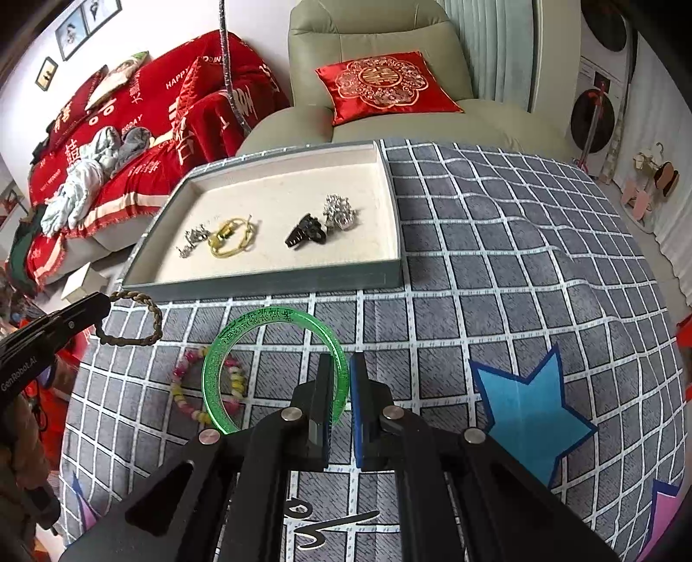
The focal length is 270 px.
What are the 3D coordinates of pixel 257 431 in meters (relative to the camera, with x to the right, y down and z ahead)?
(-0.023, 0.038, 0.066)

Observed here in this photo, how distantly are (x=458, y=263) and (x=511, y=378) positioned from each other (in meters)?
0.110

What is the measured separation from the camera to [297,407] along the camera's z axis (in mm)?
84

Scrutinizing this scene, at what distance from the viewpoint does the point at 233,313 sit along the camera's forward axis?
8.81 inches

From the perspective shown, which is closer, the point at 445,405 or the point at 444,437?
the point at 444,437

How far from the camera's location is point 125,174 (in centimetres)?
81.6

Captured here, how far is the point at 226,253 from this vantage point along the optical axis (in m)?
0.261

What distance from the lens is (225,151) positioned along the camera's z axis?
28.87 inches

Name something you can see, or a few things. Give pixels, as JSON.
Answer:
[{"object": "braided bracelet", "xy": [134, 320]}, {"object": "beaded bracelet", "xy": [177, 389]}]

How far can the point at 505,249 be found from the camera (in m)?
0.222

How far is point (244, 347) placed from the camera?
0.203m

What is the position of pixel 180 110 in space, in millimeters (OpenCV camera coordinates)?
(-630, -736, 722)

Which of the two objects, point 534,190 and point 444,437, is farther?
point 534,190

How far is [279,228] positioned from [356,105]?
0.647 m

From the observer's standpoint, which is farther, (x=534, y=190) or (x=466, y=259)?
(x=534, y=190)

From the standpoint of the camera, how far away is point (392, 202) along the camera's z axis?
0.229 metres

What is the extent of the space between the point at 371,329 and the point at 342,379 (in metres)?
0.078

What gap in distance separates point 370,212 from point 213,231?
18.8cm
